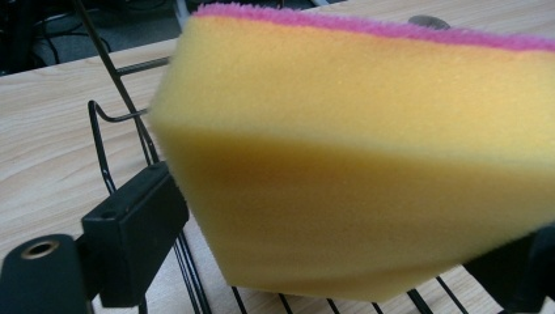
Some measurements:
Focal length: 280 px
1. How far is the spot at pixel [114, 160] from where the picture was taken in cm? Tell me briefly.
Estimated at 20.1 centimetres.
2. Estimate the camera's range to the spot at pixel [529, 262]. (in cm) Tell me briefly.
6.0 centimetres from the camera.
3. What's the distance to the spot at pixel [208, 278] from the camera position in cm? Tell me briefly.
It's roughly 15.9 centimetres from the lens.
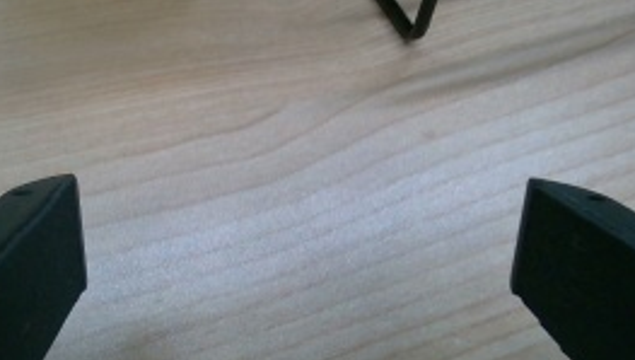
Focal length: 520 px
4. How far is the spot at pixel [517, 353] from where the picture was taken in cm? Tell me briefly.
Estimated at 12.1 centimetres.
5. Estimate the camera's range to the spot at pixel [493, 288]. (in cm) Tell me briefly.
12.8 centimetres from the camera.
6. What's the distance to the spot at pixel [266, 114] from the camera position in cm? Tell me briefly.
It's roughly 14.5 centimetres from the lens.
